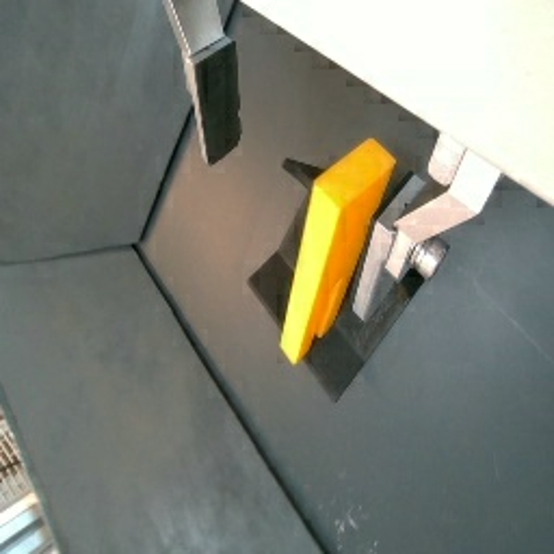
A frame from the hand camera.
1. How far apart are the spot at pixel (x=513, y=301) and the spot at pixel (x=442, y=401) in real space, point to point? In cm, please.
8.2
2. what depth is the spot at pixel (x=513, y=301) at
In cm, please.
25.3
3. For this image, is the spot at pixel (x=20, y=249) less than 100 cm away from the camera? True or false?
true
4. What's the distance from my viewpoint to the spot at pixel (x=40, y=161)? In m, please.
0.406
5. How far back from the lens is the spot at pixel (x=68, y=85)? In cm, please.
37.2
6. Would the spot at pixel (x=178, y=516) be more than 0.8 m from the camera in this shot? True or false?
false
